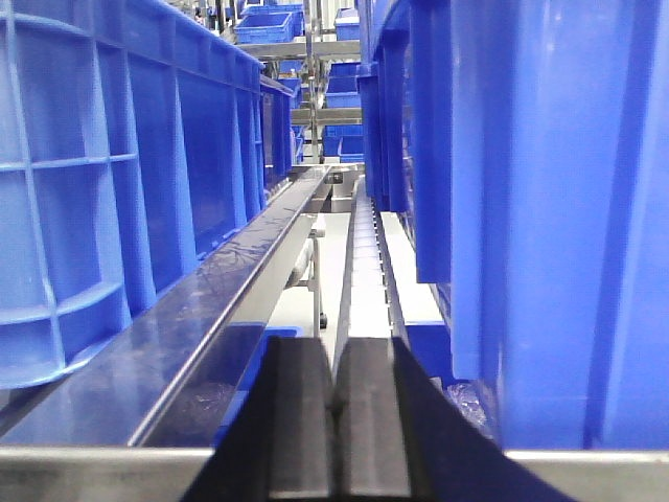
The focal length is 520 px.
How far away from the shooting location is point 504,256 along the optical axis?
16.4 centimetres

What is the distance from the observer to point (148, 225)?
0.28m

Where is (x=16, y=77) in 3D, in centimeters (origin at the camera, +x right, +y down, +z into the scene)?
(-10.8, -5.4, 18.3)

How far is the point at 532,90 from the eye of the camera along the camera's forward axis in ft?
0.47

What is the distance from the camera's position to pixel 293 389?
90 mm

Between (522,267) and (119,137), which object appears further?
(119,137)

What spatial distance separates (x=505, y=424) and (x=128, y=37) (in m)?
0.24

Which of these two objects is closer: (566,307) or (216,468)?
(216,468)

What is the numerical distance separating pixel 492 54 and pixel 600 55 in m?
0.03

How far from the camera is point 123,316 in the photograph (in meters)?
0.25

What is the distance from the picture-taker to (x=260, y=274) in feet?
1.24

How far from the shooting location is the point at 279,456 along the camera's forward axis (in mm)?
74

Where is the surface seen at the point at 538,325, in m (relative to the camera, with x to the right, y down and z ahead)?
(0.065, 0.029, 0.164)

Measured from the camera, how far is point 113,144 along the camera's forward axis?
0.795ft

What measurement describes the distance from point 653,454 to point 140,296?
8.94 inches

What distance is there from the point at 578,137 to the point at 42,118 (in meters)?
0.18

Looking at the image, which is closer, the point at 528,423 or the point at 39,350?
the point at 528,423
